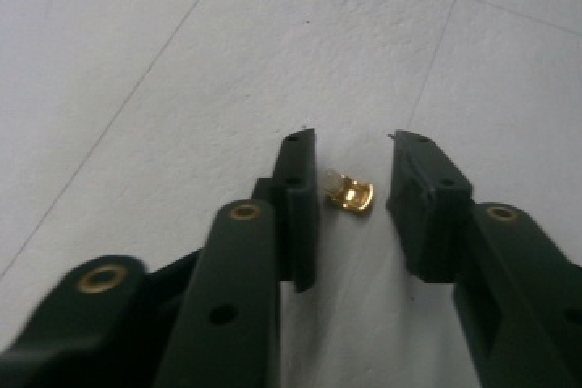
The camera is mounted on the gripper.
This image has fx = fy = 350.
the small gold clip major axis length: 0.015 m
